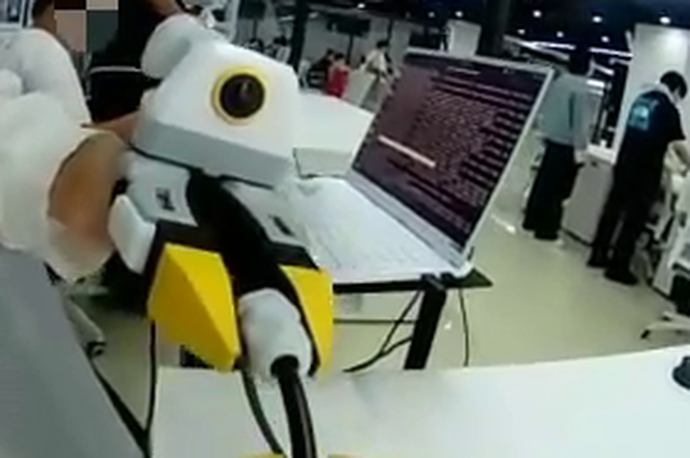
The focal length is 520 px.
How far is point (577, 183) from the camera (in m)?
3.910
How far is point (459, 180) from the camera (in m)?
0.597
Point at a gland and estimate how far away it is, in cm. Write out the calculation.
Pixel: (272, 336)
Edges: (242, 341), (305, 328)
Apparent span = sqrt((305 - 242)^2 + (341 - 328)^2) = 64 px
True span ≈ 1.9 cm
Depth = focal length * true span / apparent span = 520 * 1.9 / 64 = 15.4 cm
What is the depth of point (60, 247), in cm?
28.4
